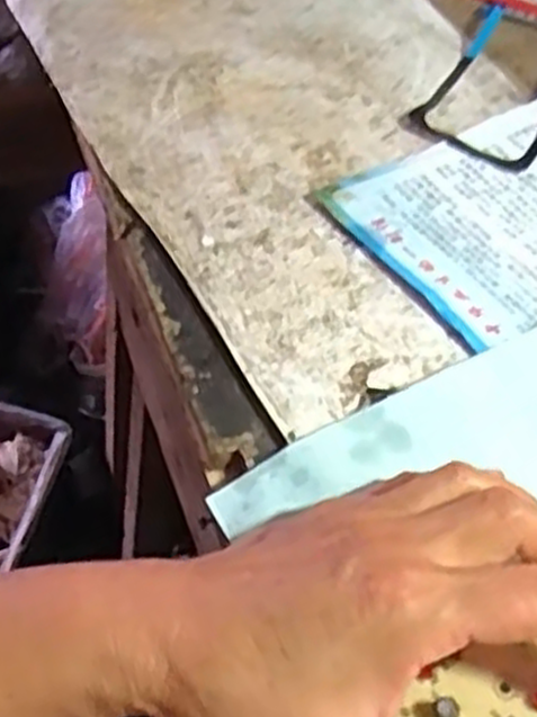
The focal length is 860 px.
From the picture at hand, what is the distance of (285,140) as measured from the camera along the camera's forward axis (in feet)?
1.649

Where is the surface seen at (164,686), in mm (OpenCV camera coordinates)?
(-32, 95, 277)

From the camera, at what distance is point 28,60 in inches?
26.64

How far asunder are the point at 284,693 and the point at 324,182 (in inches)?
11.38

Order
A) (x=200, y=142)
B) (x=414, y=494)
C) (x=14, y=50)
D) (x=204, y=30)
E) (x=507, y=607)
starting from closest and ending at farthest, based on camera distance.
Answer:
(x=507, y=607) < (x=414, y=494) < (x=200, y=142) < (x=204, y=30) < (x=14, y=50)

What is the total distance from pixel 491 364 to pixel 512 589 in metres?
0.144

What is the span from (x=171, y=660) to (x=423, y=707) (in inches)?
3.44

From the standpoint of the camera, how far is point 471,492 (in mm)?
315

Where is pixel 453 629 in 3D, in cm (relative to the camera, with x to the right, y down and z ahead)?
(5.3, 7.6, 27.4)

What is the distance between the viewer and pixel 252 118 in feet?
1.677

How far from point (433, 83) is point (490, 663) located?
14.79 inches

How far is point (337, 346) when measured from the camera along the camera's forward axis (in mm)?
408

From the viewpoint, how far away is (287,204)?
464mm

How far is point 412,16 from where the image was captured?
0.617m

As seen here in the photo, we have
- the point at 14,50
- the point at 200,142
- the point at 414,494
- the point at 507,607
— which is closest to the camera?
the point at 507,607

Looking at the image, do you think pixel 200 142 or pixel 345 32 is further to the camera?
pixel 345 32

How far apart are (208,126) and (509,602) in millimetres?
329

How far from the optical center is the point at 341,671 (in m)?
0.274

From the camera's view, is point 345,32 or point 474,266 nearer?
point 474,266

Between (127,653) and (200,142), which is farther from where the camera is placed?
(200,142)

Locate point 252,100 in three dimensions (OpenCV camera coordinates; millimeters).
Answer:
(-10, -162, 523)

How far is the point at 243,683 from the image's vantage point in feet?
0.886

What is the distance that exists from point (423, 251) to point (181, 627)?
0.243m
